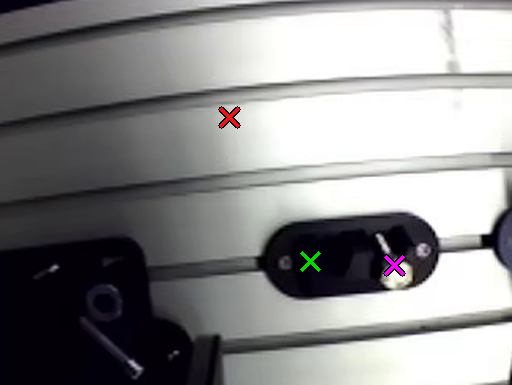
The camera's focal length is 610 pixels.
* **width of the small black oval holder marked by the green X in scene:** 1.8 in
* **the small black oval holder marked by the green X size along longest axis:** 4.3 in
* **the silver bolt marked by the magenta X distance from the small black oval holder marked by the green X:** 2.1 in
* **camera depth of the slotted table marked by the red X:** 13.3 in
